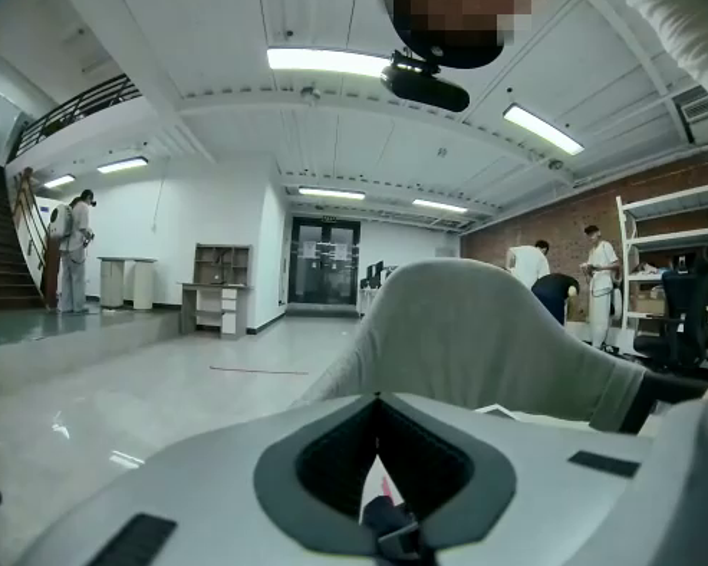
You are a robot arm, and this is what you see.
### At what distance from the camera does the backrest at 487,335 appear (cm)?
Close to 30.8 cm.

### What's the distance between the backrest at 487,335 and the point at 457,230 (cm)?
It's about 514.9 cm.

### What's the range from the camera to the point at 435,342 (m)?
Depth: 0.304 m.

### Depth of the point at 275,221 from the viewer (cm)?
Maybe 379.9 cm.

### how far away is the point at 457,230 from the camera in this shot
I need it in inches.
It's about 186.7 in away.

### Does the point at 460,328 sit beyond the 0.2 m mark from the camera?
yes

